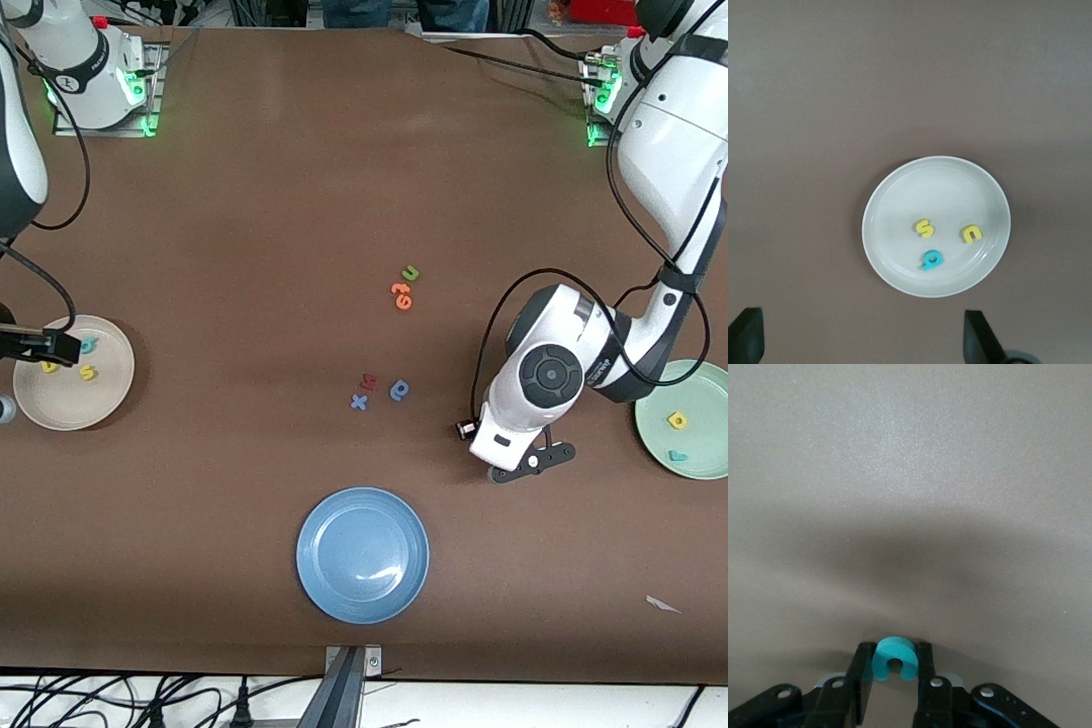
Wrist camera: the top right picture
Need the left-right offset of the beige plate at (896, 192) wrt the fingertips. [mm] 23mm right.
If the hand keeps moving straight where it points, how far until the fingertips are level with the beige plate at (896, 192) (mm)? Looks like 291mm.
